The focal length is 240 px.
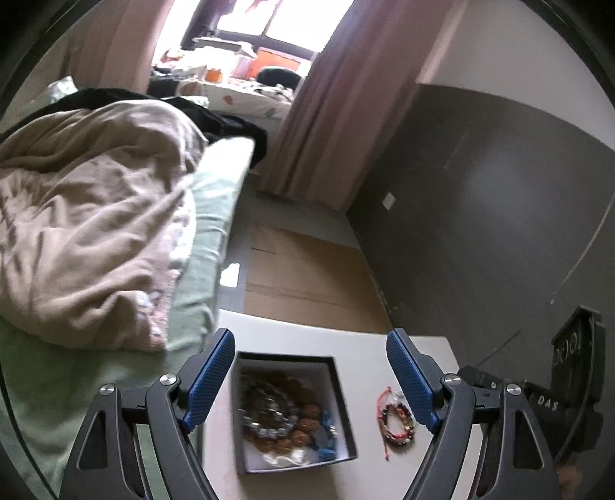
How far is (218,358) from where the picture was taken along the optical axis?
92 mm

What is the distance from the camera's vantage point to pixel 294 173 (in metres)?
1.444

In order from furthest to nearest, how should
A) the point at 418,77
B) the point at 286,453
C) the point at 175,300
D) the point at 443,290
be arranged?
the point at 418,77, the point at 443,290, the point at 175,300, the point at 286,453

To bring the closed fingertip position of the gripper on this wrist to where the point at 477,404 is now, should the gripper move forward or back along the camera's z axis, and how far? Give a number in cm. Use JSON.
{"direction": "back", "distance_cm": 7.3}

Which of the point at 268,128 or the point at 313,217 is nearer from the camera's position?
the point at 268,128

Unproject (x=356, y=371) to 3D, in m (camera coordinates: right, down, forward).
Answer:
(0.067, 0.146, 0.305)

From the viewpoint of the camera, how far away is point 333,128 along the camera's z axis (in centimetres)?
129.0

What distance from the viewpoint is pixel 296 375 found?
0.241m

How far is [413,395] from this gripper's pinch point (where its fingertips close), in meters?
0.069

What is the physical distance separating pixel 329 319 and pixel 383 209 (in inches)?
30.39

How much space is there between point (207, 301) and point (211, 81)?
5.678 ft

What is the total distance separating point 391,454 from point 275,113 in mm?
1640

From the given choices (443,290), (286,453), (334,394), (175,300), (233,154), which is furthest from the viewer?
(443,290)

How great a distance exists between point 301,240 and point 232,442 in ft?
3.898

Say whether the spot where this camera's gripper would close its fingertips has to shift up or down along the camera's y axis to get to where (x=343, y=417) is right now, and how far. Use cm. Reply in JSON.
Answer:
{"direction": "down", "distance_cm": 11.2}

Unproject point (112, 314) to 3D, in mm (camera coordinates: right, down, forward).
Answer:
(-212, 50, 187)

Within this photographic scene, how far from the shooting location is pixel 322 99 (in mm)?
1137

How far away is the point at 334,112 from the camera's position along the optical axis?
3.996 ft

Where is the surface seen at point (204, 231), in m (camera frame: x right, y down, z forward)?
(-0.197, -0.068, 0.411)

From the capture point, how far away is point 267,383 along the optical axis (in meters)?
0.221

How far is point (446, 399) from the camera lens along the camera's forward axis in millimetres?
66

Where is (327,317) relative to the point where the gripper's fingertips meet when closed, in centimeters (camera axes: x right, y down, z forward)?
(7.6, 17.3, 84.4)

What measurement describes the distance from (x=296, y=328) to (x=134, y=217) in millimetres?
297

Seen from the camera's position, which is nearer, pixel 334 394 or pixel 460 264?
pixel 334 394

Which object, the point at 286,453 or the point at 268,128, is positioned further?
the point at 268,128

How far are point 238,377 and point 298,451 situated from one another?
9.4cm

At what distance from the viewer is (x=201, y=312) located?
0.296 metres
